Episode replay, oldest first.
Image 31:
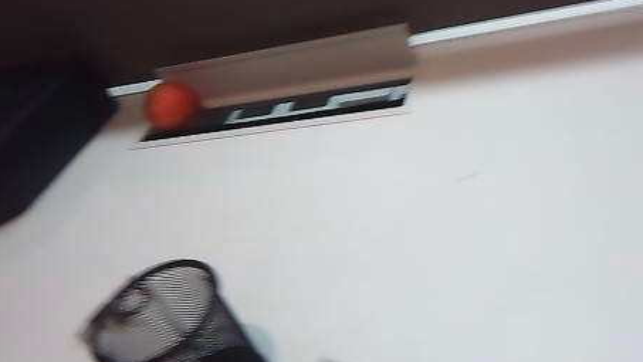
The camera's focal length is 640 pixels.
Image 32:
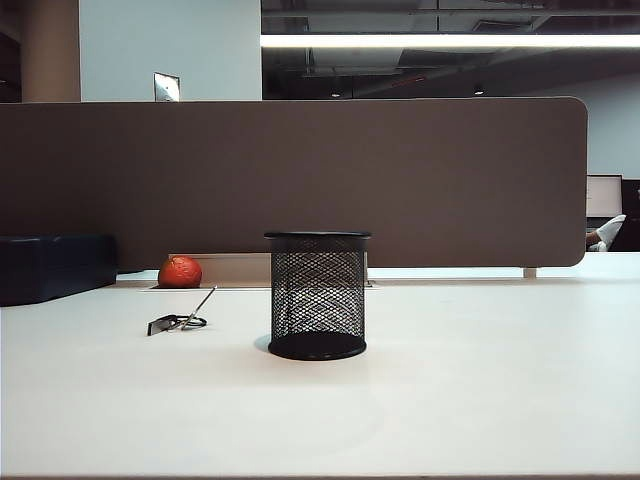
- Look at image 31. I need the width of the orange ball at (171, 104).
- 7.2 centimetres
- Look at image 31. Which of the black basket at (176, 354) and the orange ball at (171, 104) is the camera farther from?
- the orange ball
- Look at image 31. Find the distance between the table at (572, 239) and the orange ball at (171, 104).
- 55.2 centimetres
